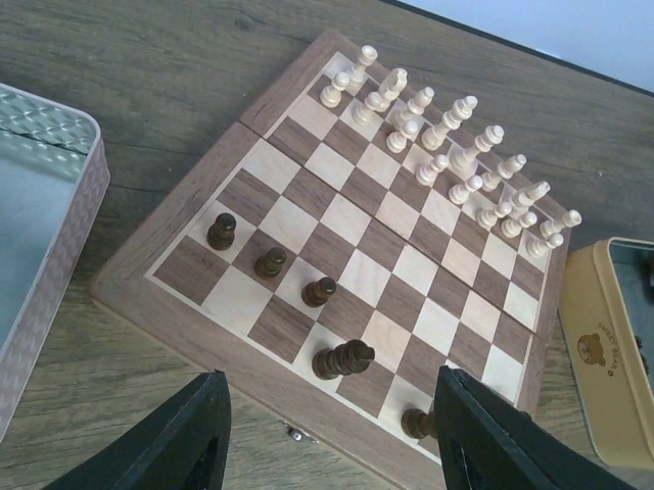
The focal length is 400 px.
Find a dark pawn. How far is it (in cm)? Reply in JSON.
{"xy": [221, 232], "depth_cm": 21.6}
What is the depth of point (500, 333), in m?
0.296
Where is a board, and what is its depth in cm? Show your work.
Pixel: (436, 291)
Endpoints: (206, 157), (533, 411)
Size in the image = √((533 − 206)² + (411 − 157)²) = 414 px
Physical size ≈ 28.4 cm
Depth = focal length × physical size / size in the image = 400 × 28.4 / 414 = 27.4 cm
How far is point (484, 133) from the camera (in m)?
0.306
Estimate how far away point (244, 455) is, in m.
0.226
